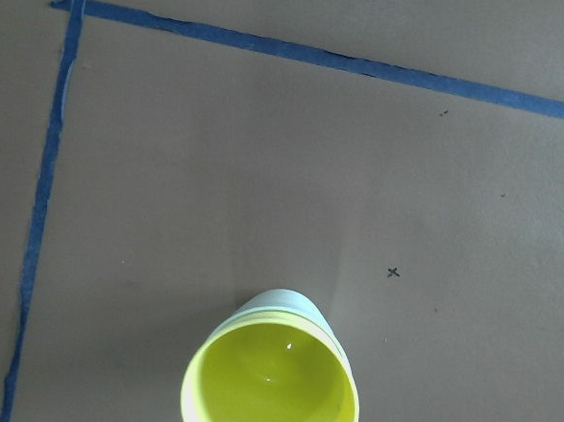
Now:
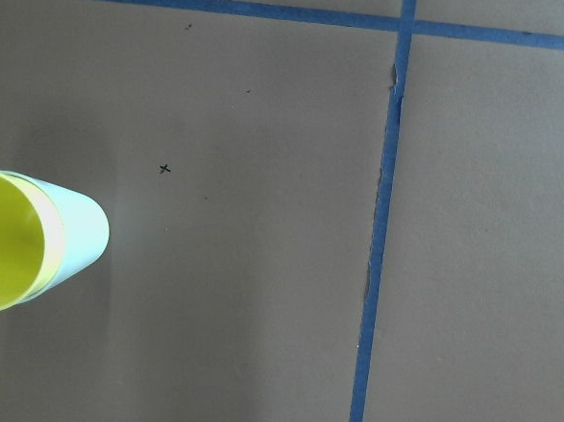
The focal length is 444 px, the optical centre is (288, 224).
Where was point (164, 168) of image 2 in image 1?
[393, 271]
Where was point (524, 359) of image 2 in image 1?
out of view
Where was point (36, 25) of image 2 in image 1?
[266, 91]
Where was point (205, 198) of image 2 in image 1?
[435, 309]
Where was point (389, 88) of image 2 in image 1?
out of view
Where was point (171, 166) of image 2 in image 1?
[401, 270]
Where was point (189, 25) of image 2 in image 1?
[445, 111]
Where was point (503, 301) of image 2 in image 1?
out of view
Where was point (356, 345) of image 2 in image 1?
out of view
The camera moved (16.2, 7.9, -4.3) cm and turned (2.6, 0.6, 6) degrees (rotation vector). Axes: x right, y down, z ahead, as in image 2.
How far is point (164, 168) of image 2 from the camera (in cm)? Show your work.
Match in image 1: (393, 271)
Lens distortion: small
With the camera's turn undone = (393, 271) rotated by (-2.6, -0.6, -6) degrees = (394, 280)
Disparity in x = 394 - 164 = 230 px
Pixels from centre = 394 - 288 = 106 px
Depth = (focal length * move right - pixels from centre * move ahead) / disparity = (444 * 16.2 - 106 * (-4.3)) / 230 = (7192.8 - (-455.8)) / 230 = 7648.6 / 230 = 33.3 cm
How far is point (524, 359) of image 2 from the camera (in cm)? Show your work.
Match in image 1: out of view, so can't triangulate
Depth by eye: about 33.5 cm
